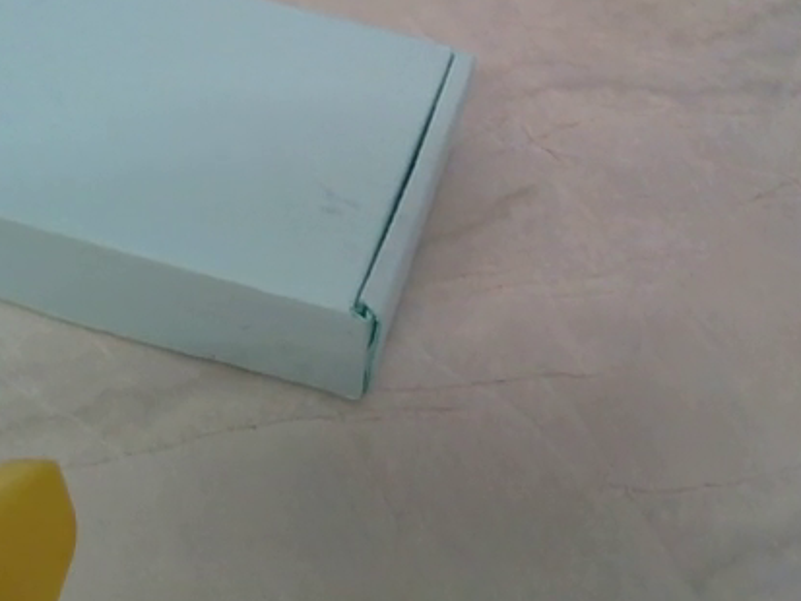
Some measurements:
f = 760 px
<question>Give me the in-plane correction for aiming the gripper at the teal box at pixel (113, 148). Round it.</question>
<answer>0.09 m to the left, then 0.00 m up</answer>
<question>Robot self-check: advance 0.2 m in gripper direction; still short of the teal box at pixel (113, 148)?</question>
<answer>No</answer>
